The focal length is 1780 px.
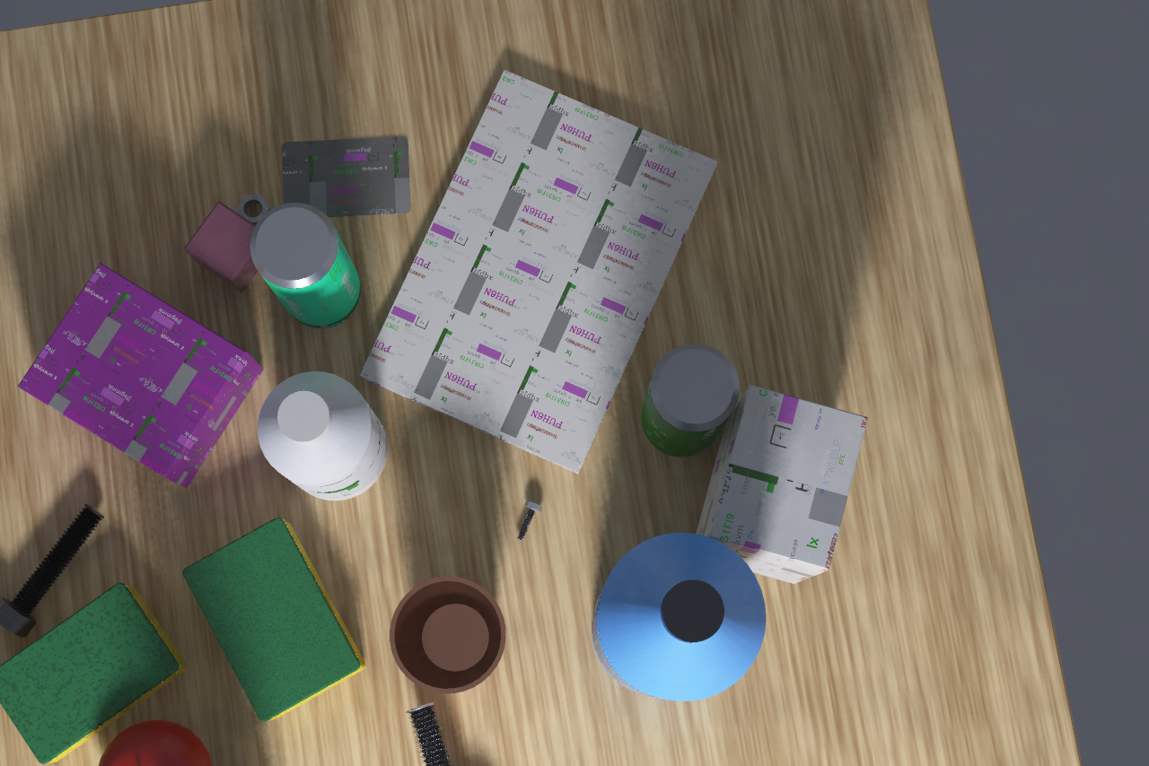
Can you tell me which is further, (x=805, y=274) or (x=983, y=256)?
(x=983, y=256)

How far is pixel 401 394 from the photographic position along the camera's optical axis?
1.186 metres

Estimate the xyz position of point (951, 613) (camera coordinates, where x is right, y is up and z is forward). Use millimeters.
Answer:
(247, -151, 1165)

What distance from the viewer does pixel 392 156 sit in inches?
47.73

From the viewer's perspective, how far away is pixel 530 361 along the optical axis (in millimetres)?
1181

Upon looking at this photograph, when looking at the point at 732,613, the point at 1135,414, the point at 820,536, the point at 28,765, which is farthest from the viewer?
the point at 1135,414

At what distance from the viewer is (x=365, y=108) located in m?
1.219

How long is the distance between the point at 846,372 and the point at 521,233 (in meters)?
0.237

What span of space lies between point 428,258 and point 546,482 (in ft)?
0.555

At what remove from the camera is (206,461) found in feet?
3.866

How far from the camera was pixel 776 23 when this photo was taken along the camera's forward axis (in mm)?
1231

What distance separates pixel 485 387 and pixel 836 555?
0.257m

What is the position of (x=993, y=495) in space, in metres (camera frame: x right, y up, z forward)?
(0.277, -0.075, 1.178)

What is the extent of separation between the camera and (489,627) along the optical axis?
114.5cm

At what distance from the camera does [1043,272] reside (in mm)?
2018

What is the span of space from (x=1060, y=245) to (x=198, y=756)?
4.172 feet

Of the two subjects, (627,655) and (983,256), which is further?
(983,256)
